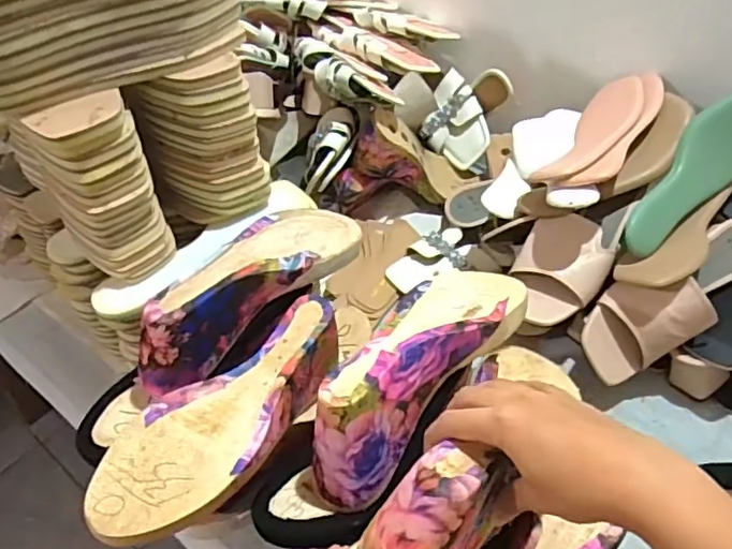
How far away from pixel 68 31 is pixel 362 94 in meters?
0.409

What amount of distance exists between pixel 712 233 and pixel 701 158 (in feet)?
0.278

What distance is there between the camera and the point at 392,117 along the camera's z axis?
0.808 meters

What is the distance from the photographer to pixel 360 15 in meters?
0.882

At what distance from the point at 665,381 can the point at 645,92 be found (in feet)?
1.126

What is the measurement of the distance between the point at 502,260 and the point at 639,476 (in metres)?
0.513

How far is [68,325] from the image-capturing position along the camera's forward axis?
73.9cm

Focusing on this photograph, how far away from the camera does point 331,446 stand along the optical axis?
41.6 cm

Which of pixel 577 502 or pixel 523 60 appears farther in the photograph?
pixel 523 60

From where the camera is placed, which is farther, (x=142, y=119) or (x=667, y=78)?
(x=667, y=78)

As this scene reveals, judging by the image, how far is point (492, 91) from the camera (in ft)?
2.903

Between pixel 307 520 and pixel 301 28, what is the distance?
2.588ft

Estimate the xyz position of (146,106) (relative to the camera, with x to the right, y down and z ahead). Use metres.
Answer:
(-0.208, -0.159, 0.568)

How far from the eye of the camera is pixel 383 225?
2.826 ft

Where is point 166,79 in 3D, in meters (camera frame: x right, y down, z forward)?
(-0.176, -0.173, 0.531)

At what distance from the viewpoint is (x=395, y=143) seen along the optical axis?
0.798 meters

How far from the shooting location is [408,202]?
0.921 meters

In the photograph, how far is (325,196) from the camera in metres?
0.839

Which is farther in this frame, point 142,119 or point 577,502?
point 142,119

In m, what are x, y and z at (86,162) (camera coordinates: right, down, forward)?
(-0.226, -0.091, 0.485)

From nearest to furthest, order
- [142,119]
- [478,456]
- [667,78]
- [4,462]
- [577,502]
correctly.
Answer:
1. [577,502]
2. [478,456]
3. [142,119]
4. [667,78]
5. [4,462]

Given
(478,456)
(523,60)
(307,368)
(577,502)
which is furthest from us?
(523,60)

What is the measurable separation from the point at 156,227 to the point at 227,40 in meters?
0.190
